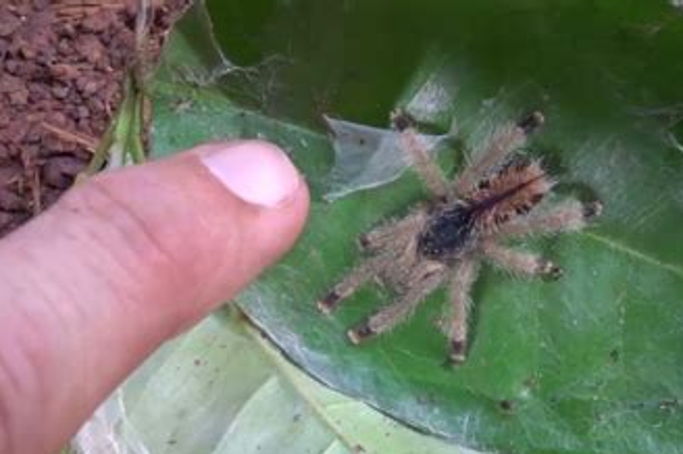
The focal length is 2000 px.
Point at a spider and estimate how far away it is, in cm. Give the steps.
Location: (459, 232)
Endpoints: (346, 334), (540, 165)
Span in pixels = sqrt((540 - 346)^2 + (334 - 165)^2) = 257 px
Real span ≈ 3.9 cm
Distance from the camera = focal length * real span / span in pixels = 2000 * 3.9 / 257 = 30.4 cm
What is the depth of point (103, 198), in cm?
24.6
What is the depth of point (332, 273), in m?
0.296
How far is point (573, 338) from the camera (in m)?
0.287
